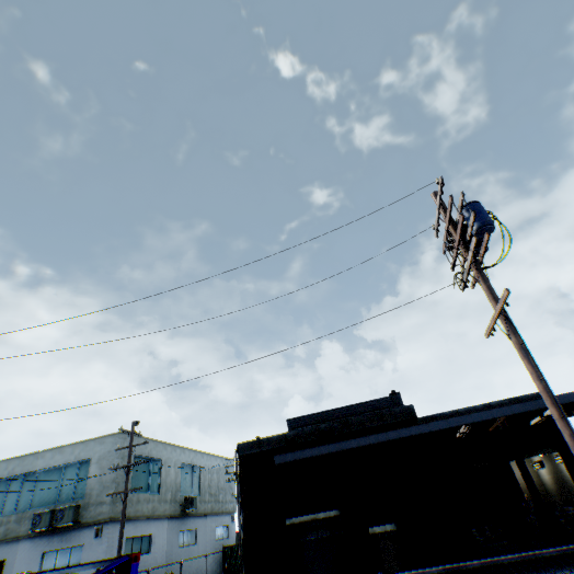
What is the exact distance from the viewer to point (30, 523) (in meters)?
23.9

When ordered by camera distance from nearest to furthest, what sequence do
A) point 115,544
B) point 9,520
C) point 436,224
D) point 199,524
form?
1. point 436,224
2. point 115,544
3. point 9,520
4. point 199,524

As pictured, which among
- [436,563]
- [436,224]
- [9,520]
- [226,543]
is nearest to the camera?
[436,224]

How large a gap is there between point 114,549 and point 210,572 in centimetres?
1312

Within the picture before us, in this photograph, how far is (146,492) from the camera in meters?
26.4

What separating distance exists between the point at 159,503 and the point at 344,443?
17.8m

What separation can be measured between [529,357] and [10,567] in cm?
3153

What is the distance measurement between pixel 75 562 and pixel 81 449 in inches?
250

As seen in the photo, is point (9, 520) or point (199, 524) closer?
point (9, 520)

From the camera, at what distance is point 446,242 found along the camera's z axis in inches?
375

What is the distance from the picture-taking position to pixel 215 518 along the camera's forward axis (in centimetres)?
3438

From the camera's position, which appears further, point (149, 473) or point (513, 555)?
point (149, 473)

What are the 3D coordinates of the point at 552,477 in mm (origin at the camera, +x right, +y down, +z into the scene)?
(16882, 12025, 22290)

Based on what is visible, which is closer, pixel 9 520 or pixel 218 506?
pixel 9 520

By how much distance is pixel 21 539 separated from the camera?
77.7 feet

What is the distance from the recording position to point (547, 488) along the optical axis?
23694mm

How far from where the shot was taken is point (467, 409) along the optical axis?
21.3 m

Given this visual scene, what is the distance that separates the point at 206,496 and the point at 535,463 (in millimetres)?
27243

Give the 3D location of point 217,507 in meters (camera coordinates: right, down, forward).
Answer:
(-6.64, 21.28, 34.98)

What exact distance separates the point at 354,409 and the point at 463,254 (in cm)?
1646

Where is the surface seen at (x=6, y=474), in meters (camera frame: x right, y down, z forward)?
(-20.02, 13.39, 26.19)

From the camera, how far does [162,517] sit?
2733 cm

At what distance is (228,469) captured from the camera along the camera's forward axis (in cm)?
3923
